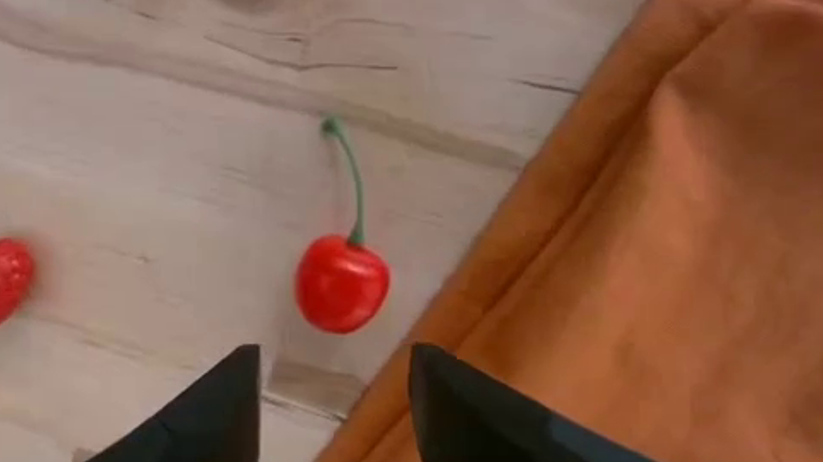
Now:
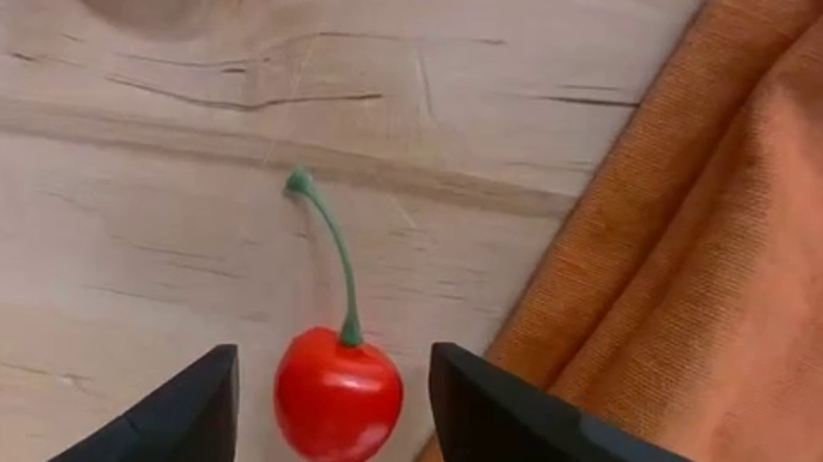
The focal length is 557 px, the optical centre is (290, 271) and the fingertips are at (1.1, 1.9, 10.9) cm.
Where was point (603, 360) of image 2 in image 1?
[540, 280]
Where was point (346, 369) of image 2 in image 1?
[351, 261]
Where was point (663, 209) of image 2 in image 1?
[588, 172]
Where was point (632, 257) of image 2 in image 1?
[565, 205]
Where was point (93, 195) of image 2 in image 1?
[180, 121]
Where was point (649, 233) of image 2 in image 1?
[577, 190]
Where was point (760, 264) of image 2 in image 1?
[650, 218]
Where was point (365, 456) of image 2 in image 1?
[358, 324]
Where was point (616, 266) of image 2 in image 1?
[554, 210]
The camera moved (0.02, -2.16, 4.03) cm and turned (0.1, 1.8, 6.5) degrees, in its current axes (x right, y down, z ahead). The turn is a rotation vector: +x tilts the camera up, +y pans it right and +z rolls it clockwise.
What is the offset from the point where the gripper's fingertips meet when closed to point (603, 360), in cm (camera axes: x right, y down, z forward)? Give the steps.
In image 1: (540, 280)
Lens distortion: small
Without the rotation = (540, 280) rotated by (-0.1, -1.8, -6.5) degrees = (519, 254)
Parallax in y = 254 - 360 = -106 px
Pixels from centre = 254 - 271 = -17 px
Depth = (focal length · move down - pixels from centre · move ahead) / parallax = (557 · (-2.16) - (-17) · 4.03) / (-106) = (-1203.12 - (-68.51)) / (-106) = -1134.61 / (-106) = 10.7 cm
Right of the camera = (x - centre x) · depth / focal length = (603 - 290) · 10.7 / 557 = 6.0 cm
Down from the camera = (y - centre y) · depth / focal length = (360 - 271) · 10.7 / 557 = 1.7 cm
Offset = (right, down, depth) - fingertips = (6.0, 1.7, 10.7) - (1.1, 1.9, 10.9) = (4.9, -0.2, -0.2) cm
Between the fingers? no
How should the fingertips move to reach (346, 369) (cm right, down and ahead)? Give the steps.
In image 1: (351, 261)
Lens distortion: small
Without the rotation = (351, 261) rotated by (-0.1, -1.8, -6.5) degrees = (332, 256)
Parallax in y = 256 - 369 = -113 px
Pixels from centre = 256 - 271 = -15 px
Depth = (focal length · move down - pixels from centre · move ahead) / parallax = (557 · (-2.16) - (-15) · 4.03) / (-113) = (-1203.12 - (-60.45)) / (-113) = -1142.67 / (-113) = 10.1 cm
Right of the camera = (x - centre x) · depth / focal length = (346 - 290) · 10.1 / 557 = 1.0 cm
Down from the camera = (y - centre y) · depth / focal length = (369 - 271) · 10.1 / 557 = 1.8 cm
Offset = (right, down, depth) - fingertips = (1.0, 1.8, 10.1) - (1.1, 1.9, 10.9) = (-0.1, -0.1, -0.8) cm
Between the fingers? yes
